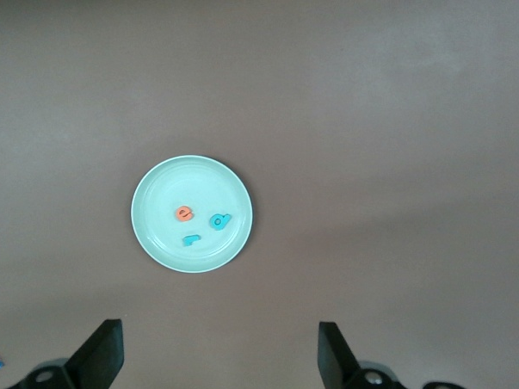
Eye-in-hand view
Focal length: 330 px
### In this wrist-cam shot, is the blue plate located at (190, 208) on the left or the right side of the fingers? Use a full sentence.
The lateral correction needed for the blue plate located at (190, 208) is to the left.

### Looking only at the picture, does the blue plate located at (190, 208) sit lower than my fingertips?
No.

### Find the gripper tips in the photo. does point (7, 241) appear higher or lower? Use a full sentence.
In the photo, point (7, 241) appears higher than the gripper tips.

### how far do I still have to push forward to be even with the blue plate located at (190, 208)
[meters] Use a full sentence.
Measured along the approach axis, the fingertips are short of the blue plate located at (190, 208) by 0.408 m.

